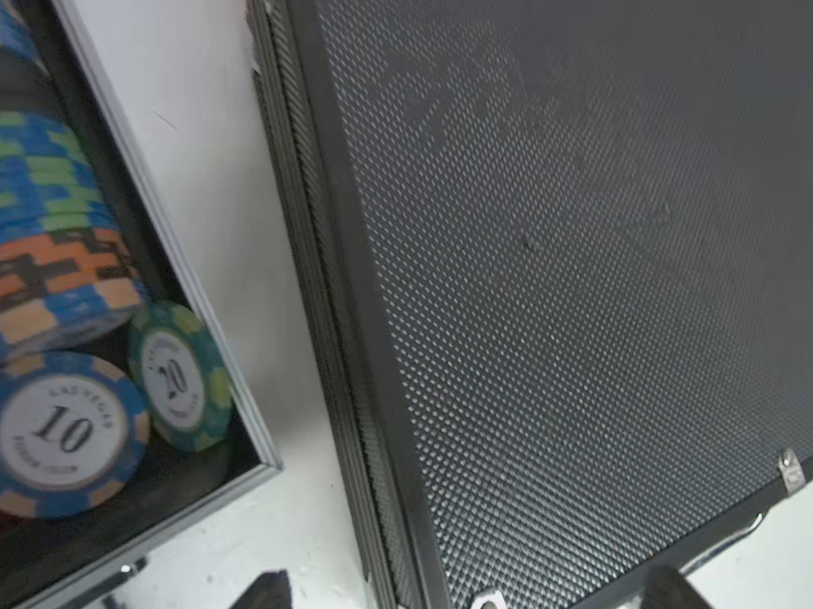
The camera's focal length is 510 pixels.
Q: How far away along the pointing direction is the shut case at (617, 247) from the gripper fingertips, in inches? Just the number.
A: 3.7
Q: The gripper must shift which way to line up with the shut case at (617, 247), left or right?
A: right
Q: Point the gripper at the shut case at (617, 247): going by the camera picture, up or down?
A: up
